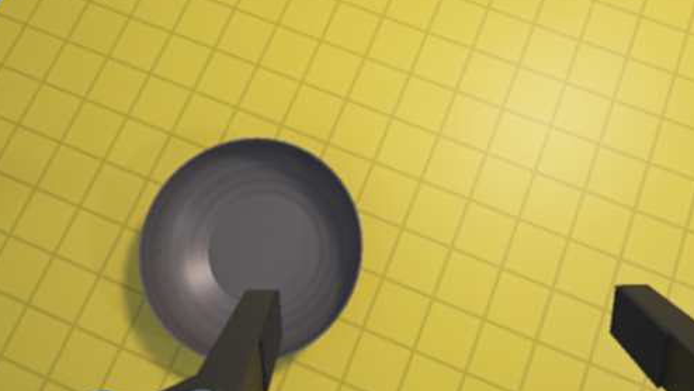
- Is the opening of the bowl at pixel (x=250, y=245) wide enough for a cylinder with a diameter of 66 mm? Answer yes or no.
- yes
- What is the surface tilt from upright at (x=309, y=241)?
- 90°
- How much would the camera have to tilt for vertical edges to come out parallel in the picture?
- 80°
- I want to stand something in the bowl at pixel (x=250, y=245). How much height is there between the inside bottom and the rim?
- 30 mm
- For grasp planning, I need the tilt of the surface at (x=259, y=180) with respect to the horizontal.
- 28°
